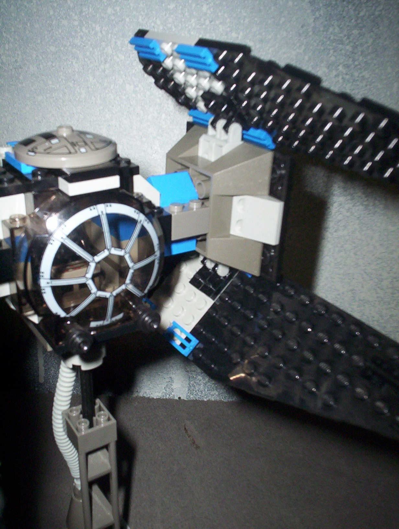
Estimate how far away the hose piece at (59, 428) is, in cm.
25.0
